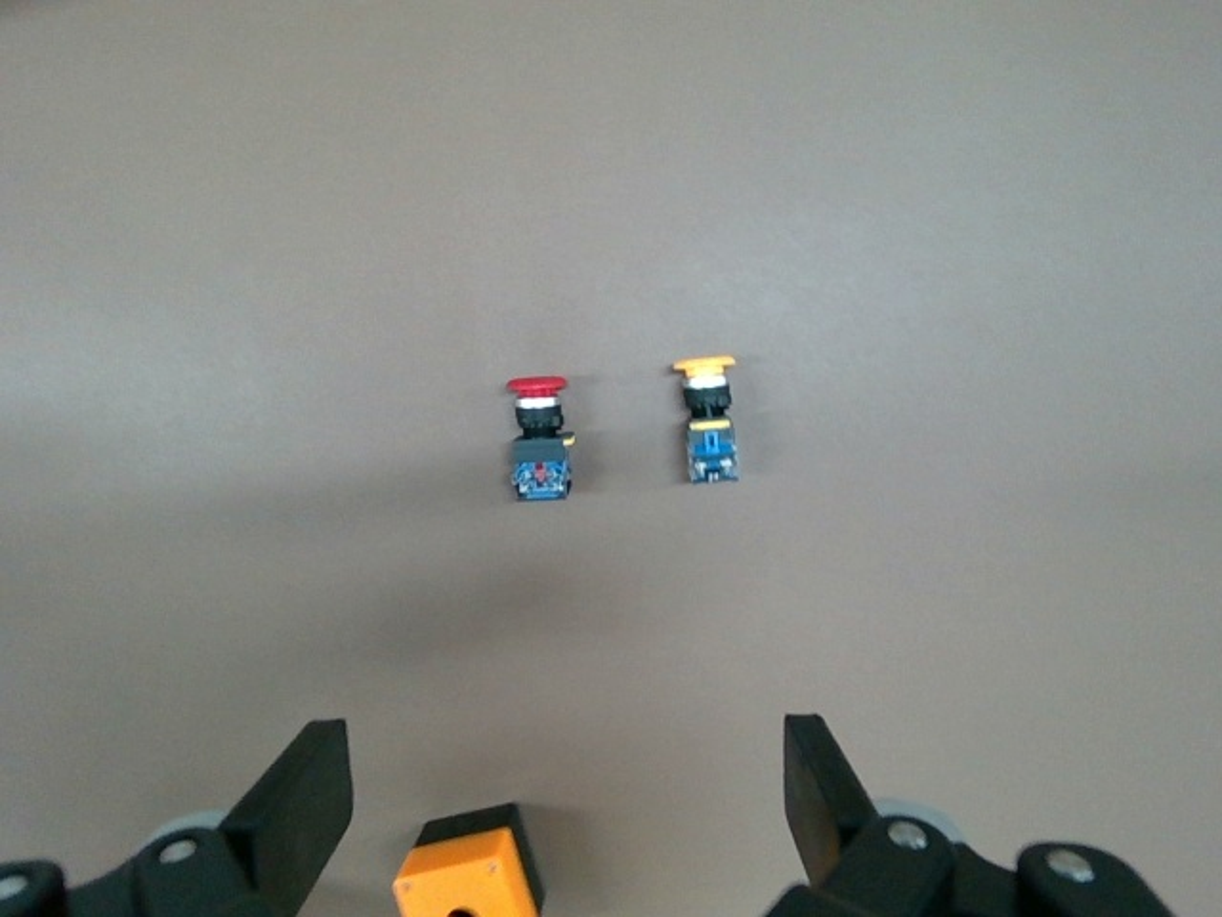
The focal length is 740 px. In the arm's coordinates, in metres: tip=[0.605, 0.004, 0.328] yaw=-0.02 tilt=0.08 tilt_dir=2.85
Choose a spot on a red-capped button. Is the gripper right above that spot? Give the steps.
Red-capped button: pixel (541, 434)
Going straight down, the gripper lands at: (635, 503)
Gap right in the picture ≈ -0.058 m
Gap up in the picture ≈ 0.048 m
Picture right, in the arm's axes = (cos(yaw), sin(yaw)) = (cos(-0.02), sin(-0.02)) = (1.000, -0.020)
Picture up, in the arm's axes = (-sin(yaw), cos(yaw)) = (0.020, 1.000)
Move = gap right × picture right + gap up × picture up = -0.058 × (1.000, -0.020) + 0.048 × (0.020, 1.000) = (-0.057, 0.049) m
Target = tip + move = (0.605, 0.004) + (-0.057, 0.049) = (0.548, 0.053) m
Length of the move = √((-0.057)² + 0.049²) = 0.075 m
Lined up (within 0.02 m)? 0.075 ≥ 0.02, so no
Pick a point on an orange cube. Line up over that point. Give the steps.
Orange cube: pixel (470, 875)
Going straight down, the gripper lands at: (635, 503)
Gap right in the picture ≈ -0.104 m
Gap up in the picture ≈ -0.230 m
Picture right, in the arm's axes = (cos(yaw), sin(yaw)) = (cos(-0.02), sin(-0.02)) = (1.000, -0.020)
Picture up, in the arm's axes = (-sin(yaw), cos(yaw)) = (0.020, 1.000)
Move = gap right × picture right + gap up × picture up = -0.104 × (1.000, -0.020) + (-0.230) × (0.020, 1.000) = (-0.109, -0.228) m
Target = tip + move = (0.605, 0.004) + (-0.109, -0.228) = (0.496, -0.224) m
Length of the move = √((-0.109)² + (-0.228)²) = 0.253 m
Lined up to begin with (within 0.02 m)? 0.253 ≥ 0.02, so no
